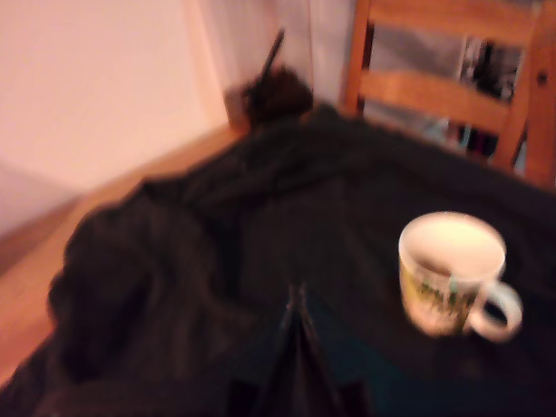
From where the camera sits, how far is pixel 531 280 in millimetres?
409

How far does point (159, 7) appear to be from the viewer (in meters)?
0.632

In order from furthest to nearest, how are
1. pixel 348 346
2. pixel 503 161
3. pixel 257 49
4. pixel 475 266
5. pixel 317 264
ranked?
pixel 257 49 → pixel 503 161 → pixel 317 264 → pixel 475 266 → pixel 348 346

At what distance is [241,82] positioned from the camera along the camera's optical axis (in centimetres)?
80.8

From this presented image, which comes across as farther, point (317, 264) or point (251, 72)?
point (251, 72)

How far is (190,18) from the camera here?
2.217 feet

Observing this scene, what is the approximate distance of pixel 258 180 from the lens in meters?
0.589

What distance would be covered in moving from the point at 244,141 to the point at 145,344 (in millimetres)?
377

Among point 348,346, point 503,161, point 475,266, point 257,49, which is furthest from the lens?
point 257,49

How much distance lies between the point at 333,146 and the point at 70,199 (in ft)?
1.415

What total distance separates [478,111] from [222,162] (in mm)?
406

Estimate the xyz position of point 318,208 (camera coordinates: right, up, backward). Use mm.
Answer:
(53, -1, -533)

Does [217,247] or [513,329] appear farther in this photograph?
[217,247]

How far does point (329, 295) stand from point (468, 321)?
130mm

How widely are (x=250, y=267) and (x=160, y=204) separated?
7.15 inches

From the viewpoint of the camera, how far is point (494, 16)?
0.524m

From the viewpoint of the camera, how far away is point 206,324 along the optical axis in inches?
16.19

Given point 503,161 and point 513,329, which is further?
point 503,161

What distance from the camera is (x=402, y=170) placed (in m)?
0.573

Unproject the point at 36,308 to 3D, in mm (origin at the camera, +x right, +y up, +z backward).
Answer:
(-283, -118, -485)

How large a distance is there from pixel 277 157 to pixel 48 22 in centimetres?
35.5

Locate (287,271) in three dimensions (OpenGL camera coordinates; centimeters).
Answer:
(1.1, -7.0, -45.7)

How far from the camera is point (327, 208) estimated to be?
1.743 ft
